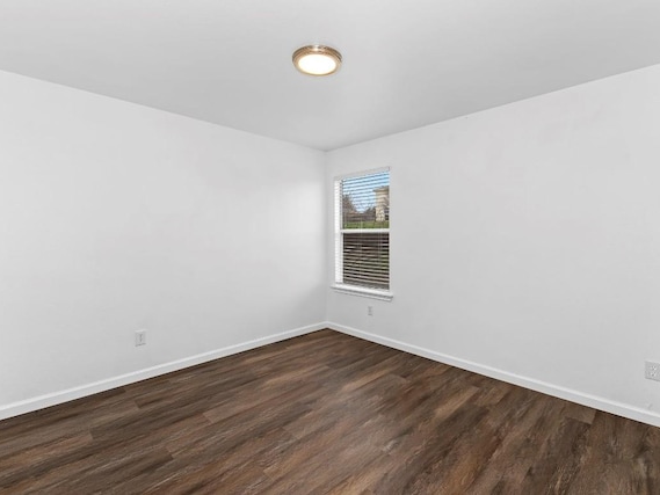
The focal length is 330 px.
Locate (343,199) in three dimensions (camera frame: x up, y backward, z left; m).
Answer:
(0.66, -4.61, -0.19)

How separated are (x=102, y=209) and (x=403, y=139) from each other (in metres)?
3.06

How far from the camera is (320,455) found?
6.60 ft

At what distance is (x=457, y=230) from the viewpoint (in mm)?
3351

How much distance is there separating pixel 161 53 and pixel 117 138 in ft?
3.52

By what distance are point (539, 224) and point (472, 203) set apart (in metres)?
0.62

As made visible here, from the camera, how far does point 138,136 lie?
2992 mm

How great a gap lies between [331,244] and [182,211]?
2025 millimetres

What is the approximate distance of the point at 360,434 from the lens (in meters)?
2.22

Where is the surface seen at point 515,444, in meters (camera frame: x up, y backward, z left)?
(-1.24, -2.10, -1.16)

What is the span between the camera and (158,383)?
2998 mm

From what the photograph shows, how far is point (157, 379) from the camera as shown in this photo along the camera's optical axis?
307 cm

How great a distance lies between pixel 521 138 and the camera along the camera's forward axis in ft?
9.52

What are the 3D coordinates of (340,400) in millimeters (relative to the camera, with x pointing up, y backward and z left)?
(-1226, -2679, -83)

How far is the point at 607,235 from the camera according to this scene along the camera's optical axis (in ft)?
8.17

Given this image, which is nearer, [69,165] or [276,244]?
[69,165]

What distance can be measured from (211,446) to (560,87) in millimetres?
3628

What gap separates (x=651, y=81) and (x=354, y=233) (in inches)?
119

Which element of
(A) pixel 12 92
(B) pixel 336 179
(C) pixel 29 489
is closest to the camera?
(C) pixel 29 489

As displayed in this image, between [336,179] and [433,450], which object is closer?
[433,450]

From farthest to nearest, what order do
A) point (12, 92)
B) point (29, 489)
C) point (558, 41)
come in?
point (12, 92) > point (558, 41) > point (29, 489)

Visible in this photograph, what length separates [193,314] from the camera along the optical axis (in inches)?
133

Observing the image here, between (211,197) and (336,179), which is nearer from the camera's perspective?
(211,197)
